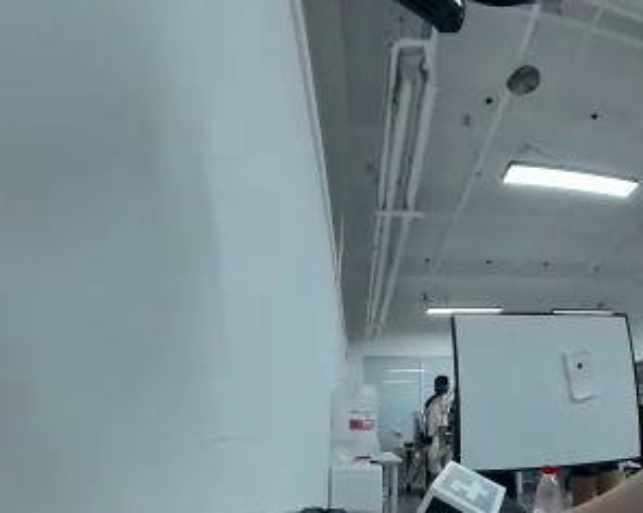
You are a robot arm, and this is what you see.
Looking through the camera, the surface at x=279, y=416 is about 59.6 centimetres away.
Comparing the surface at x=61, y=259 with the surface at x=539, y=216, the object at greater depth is the surface at x=539, y=216.
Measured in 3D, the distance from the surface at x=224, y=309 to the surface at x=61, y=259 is 24.2 centimetres.
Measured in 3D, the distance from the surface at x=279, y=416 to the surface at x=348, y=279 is 404.0 centimetres.
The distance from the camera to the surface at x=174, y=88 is 29.1 centimetres.
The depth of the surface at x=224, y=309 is 38.4 centimetres.
